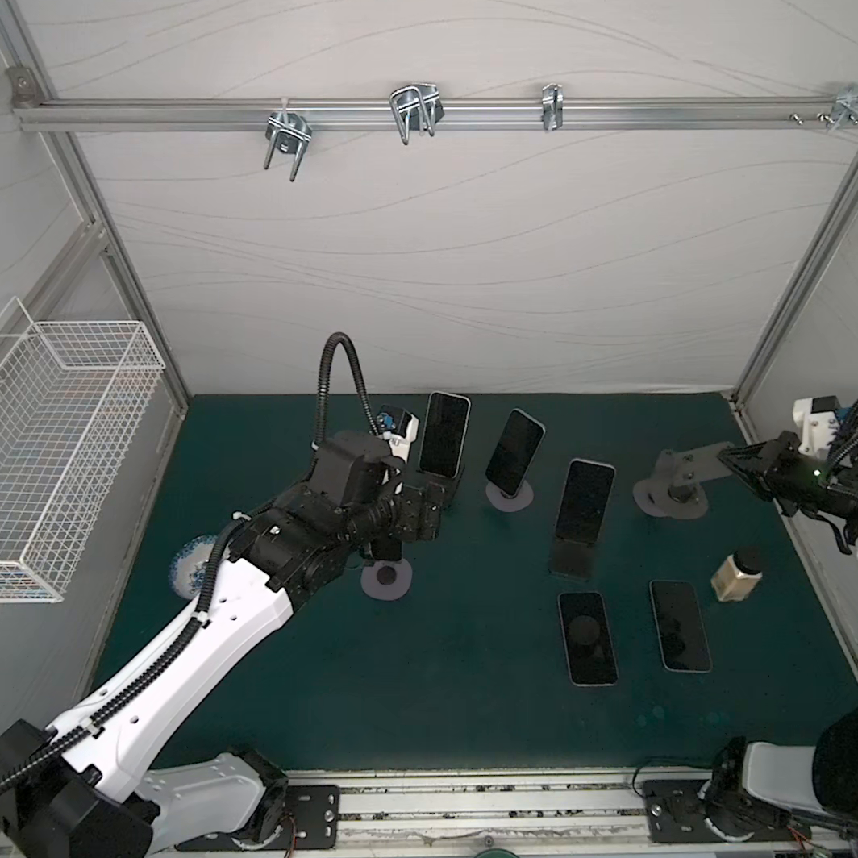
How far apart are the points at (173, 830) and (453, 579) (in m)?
0.534
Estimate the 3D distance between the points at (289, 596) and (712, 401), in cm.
106.8
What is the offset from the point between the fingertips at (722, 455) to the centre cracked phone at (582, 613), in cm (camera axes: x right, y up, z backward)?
-15.6, -25.3, -14.0
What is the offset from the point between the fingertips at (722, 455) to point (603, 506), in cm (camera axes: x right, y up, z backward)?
-12.4, -8.1, -13.4
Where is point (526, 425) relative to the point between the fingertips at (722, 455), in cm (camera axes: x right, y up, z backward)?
-24.0, 4.8, -17.6
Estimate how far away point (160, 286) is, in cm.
105.4
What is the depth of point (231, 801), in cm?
59.9
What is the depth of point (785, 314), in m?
1.098
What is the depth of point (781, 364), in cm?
118.0
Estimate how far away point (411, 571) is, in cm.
98.7
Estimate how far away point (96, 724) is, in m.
0.401
